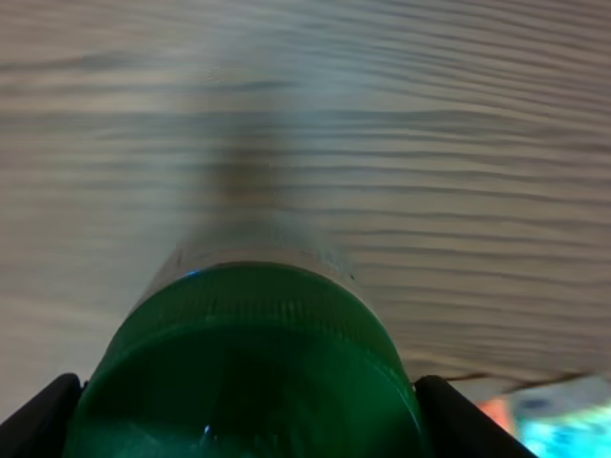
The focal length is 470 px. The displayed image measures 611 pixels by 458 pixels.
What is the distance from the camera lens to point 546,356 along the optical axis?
0.252 meters

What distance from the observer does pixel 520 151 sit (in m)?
0.229

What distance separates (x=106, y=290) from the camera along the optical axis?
0.220 metres

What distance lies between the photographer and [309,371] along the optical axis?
7.1cm

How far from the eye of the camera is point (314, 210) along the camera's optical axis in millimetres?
223

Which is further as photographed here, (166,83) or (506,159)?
(506,159)

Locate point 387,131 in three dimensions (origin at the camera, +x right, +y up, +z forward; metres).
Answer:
(0.037, 0.045, 0.220)

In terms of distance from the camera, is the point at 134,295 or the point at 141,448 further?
the point at 134,295

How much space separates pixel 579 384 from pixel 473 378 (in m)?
0.052

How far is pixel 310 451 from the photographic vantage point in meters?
0.072

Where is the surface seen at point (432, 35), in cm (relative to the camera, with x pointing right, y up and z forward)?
(5.6, 8.6, 21.3)

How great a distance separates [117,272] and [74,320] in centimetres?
3.3

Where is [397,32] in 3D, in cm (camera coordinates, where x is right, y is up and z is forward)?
(4.0, 8.7, 21.2)

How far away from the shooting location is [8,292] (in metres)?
0.215

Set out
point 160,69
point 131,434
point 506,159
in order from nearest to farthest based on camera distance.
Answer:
point 131,434 < point 160,69 < point 506,159

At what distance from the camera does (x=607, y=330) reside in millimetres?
253

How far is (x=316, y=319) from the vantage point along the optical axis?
0.241 feet

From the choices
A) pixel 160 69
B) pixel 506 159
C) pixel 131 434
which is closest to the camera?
pixel 131 434

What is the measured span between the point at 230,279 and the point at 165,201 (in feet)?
0.482

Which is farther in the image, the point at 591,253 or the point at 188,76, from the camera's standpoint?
the point at 591,253

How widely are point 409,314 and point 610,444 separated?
0.352ft

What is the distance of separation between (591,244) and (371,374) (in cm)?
21.3

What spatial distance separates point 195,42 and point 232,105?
31 mm
